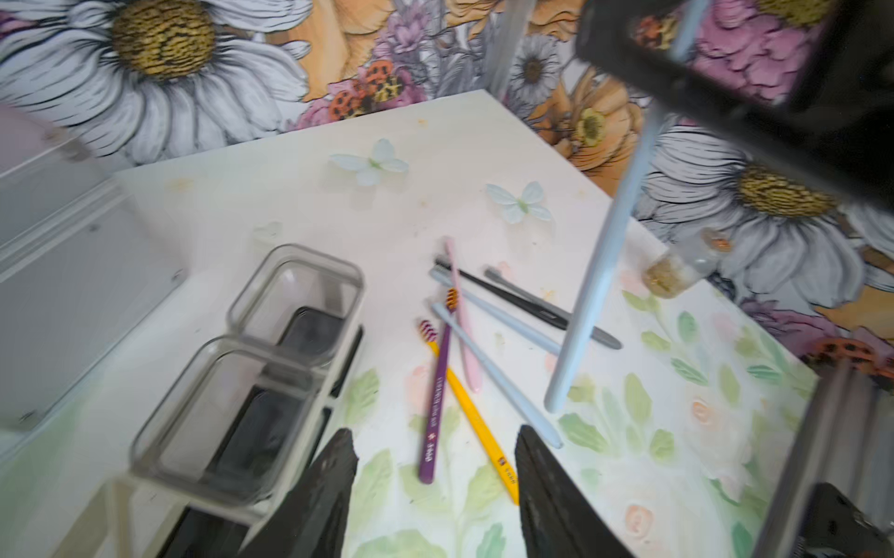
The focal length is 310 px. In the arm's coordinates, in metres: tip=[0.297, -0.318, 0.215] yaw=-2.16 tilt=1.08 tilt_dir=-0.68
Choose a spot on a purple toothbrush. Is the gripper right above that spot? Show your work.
Purple toothbrush: at (435, 401)
Spot straight below the gripper: (397, 482)
Gap right in the picture ~ 0.032 m
Gap up in the picture ~ 0.062 m
Picture right, in the arm's axes = (cos(yaw), sin(yaw)) = (cos(-2.16), sin(-2.16)) = (-0.556, -0.831)
Picture up, in the arm's axes = (-sin(yaw), cos(yaw)) = (0.831, -0.556)
Move = gap right * picture right + gap up * picture up = 0.032 * (-0.556, -0.831) + 0.062 * (0.831, -0.556) = (0.034, -0.061) m
Target = tip + move = (0.297, -0.318) + (0.034, -0.061) = (0.331, -0.379) m
Distance to move = sqrt(0.034**2 + (-0.061)**2) = 0.070 m
Lined up (within 0.02 m)? 0.070 >= 0.02, so no
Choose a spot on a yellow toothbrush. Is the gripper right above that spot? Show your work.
Yellow toothbrush: at (477, 424)
Spot straight below the gripper: (397, 482)
Gap right in the picture ~ 0.074 m
Gap up in the picture ~ 0.044 m
Picture right, in the arm's axes = (cos(yaw), sin(yaw)) = (cos(-2.16), sin(-2.16)) = (-0.556, -0.831)
Picture up, in the arm's axes = (-sin(yaw), cos(yaw)) = (0.831, -0.556)
Move = gap right * picture right + gap up * picture up = 0.074 * (-0.556, -0.831) + 0.044 * (0.831, -0.556) = (-0.005, -0.086) m
Target = tip + move = (0.297, -0.318) + (-0.005, -0.086) = (0.292, -0.404) m
Distance to move = sqrt((-0.005)**2 + (-0.086)**2) = 0.086 m
Lined up (within 0.02 m)? 0.086 >= 0.02, so no
